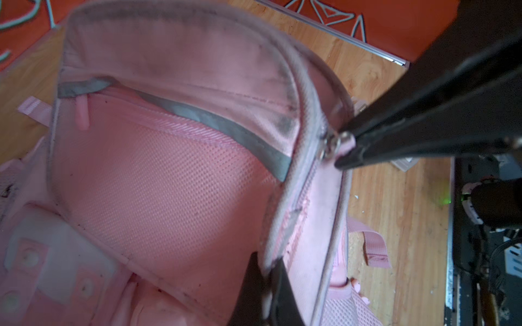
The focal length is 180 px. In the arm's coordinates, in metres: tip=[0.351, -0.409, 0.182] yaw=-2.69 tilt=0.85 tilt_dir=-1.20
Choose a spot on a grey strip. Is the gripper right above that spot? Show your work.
Grey strip: at (69, 88)
Going straight down, the gripper lands at: (252, 246)
Error right in the image ≈ -0.144 m
Error up in the image ≈ 0.107 m
Image right, in the arm's axes = (cos(yaw), sin(yaw)) = (cos(-2.69), sin(-2.69)) = (-0.900, -0.436)
Image up, in the arm's axes = (-sin(yaw), cos(yaw)) = (0.436, -0.900)
Move = error right × image right + error up × image up = -0.144 × (-0.900, -0.436) + 0.107 × (0.436, -0.900) = (0.176, -0.034) m
Target = tip + move = (0.351, -0.409) + (0.176, -0.034) = (0.527, -0.443) m
Distance to move = √(0.176² + (-0.034)²) = 0.179 m
Lined up (within 0.02 m)? 0.179 ≥ 0.02, so no
